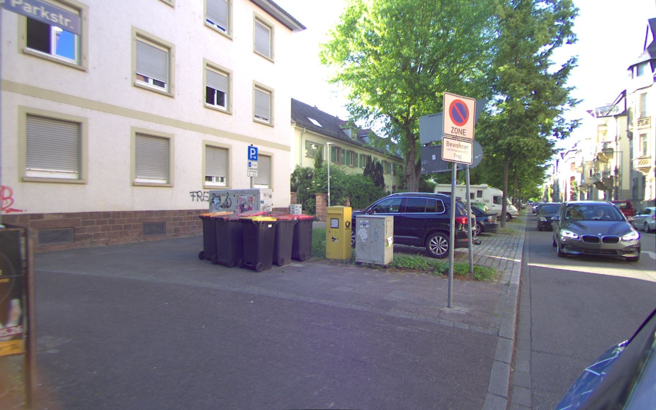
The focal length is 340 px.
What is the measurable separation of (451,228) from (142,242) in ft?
29.2

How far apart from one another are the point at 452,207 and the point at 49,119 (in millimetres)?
10828

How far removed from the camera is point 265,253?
6888 millimetres

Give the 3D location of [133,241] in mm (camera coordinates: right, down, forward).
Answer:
(-5797, 1196, 10334)

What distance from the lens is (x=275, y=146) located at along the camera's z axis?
1655 cm

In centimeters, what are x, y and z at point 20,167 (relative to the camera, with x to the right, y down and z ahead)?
(-741, -80, 830)

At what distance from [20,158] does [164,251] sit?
402 centimetres

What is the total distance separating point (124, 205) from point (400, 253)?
329 inches

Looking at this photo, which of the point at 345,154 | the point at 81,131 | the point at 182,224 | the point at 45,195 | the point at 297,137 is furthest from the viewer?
the point at 345,154

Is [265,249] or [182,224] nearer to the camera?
[265,249]

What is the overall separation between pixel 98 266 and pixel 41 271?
890 millimetres

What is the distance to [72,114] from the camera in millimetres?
9215

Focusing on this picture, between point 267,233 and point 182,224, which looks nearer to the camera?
point 267,233

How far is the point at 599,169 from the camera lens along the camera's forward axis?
4719 centimetres

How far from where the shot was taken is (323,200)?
2040 centimetres

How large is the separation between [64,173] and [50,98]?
1.87 metres

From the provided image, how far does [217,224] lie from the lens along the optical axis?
7.35 metres

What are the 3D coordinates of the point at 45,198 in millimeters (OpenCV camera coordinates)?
(-7157, -67, 8732)

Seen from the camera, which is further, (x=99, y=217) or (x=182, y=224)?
(x=182, y=224)

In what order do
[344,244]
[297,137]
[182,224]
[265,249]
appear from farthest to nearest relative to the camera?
[297,137] > [182,224] > [344,244] > [265,249]

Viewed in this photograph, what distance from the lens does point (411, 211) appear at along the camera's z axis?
9.29 meters

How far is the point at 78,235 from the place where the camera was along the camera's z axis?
9304 millimetres

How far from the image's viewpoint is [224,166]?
14.0m
